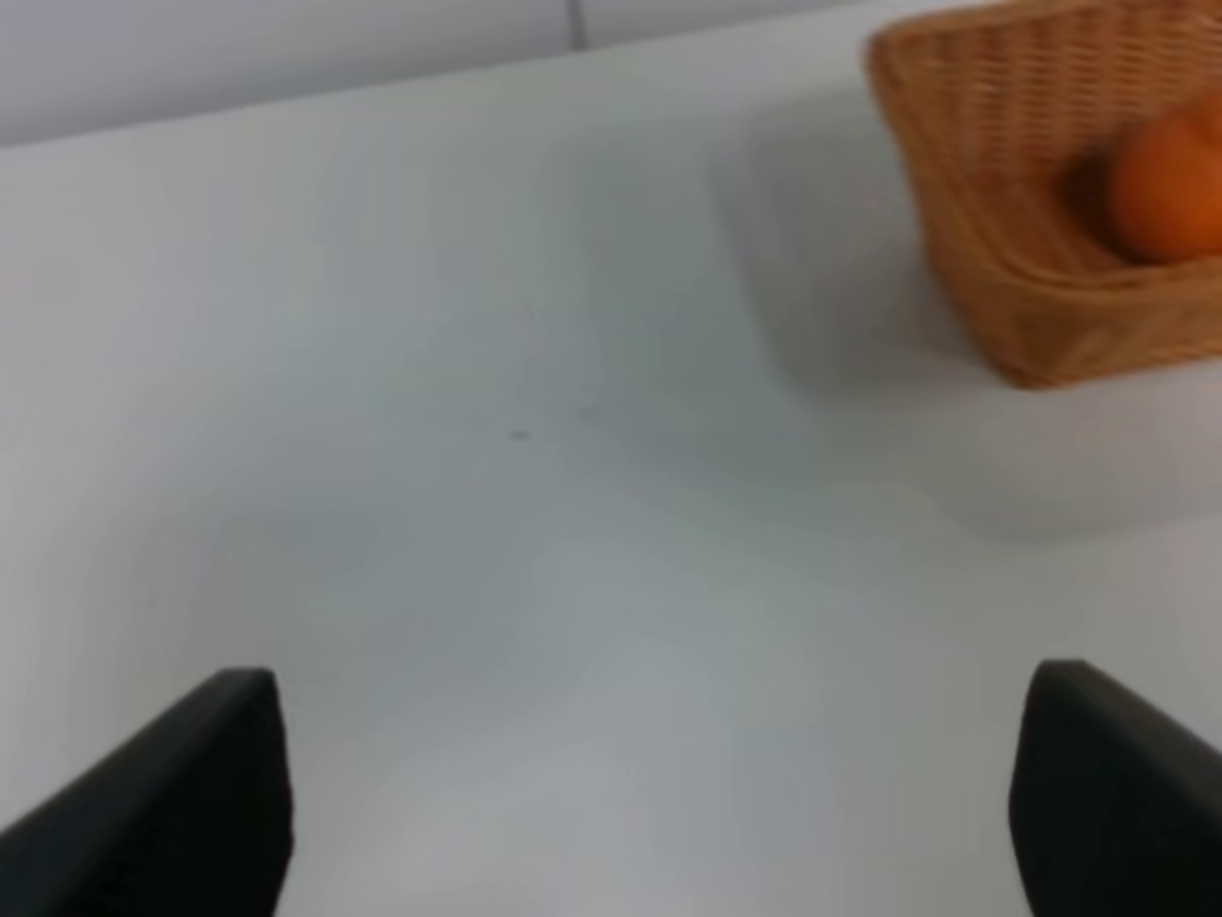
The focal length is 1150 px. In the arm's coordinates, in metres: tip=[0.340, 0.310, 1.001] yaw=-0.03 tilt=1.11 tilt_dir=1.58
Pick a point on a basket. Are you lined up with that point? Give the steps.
Basket: at (991, 251)
Where the gripper would land if lowered vertically: below the picture
Error right in the picture ≈ 0.124 m
Error up in the picture ≈ 0.282 m
Picture right, in the arm's axes = (cos(yaw), sin(yaw)) = (cos(-0.03), sin(-0.03)) = (1.000, -0.030)
Picture up, in the arm's axes = (-sin(yaw), cos(yaw)) = (0.030, 1.000)
Move = error right * picture right + error up * picture up = 0.124 * (1.000, -0.030) + 0.282 * (0.030, 1.000) = (0.132, 0.278) m
Goal = tip + move = (0.340, 0.310) + (0.132, 0.278) = (0.472, 0.588) m
Length of the move = sqrt(0.132^2 + 0.278^2) = 0.308 m
Lined up (within 0.02 m)? 0.308 >= 0.02, so no
